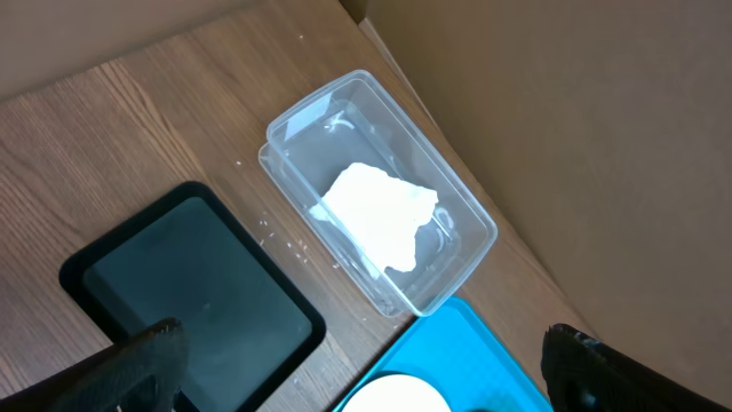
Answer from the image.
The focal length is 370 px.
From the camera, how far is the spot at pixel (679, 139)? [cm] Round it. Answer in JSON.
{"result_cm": 42}

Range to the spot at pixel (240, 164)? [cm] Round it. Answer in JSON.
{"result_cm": 54}

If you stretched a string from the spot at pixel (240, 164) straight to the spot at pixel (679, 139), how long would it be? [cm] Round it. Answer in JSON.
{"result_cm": 55}

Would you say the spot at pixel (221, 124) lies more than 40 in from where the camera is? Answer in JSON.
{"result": false}

